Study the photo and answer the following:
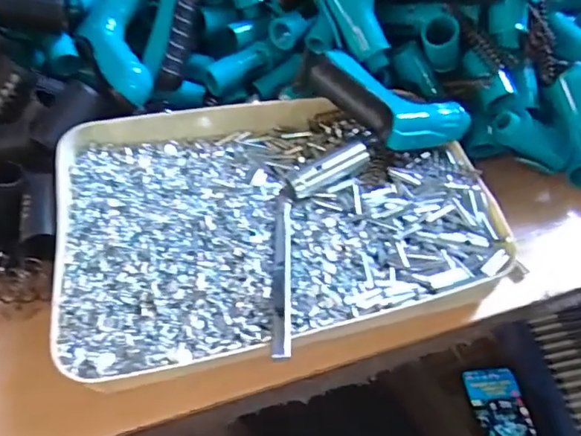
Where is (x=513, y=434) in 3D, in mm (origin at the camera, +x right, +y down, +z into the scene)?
(281, 273, 620)

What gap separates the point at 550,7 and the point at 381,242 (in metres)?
0.320

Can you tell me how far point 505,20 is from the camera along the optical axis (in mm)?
431

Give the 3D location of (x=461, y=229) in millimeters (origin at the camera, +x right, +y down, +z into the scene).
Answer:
(132, 9, 379)

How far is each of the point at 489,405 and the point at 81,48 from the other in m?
0.637

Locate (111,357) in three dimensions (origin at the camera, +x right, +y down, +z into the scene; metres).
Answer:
(-0.111, 0.086, 0.305)

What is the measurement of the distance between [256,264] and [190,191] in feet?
0.359

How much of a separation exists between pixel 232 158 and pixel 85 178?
124mm

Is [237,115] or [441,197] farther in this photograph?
[237,115]

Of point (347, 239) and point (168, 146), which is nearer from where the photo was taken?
point (347, 239)

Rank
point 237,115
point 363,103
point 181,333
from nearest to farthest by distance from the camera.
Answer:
1. point 181,333
2. point 363,103
3. point 237,115

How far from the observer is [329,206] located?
0.397m

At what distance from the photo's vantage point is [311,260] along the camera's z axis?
13.83 inches

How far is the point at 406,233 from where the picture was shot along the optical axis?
1.226 feet

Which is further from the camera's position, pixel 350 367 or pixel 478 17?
pixel 478 17

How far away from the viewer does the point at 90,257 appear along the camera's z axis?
0.344m

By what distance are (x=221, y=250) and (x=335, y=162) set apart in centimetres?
11.6

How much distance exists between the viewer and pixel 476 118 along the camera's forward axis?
17.72 inches

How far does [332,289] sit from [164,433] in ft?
0.497

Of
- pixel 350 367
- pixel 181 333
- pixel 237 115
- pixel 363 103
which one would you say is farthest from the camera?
pixel 237 115

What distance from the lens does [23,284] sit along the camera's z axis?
1.221 ft

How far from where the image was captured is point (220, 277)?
1.100 ft

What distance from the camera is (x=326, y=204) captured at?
39.7cm
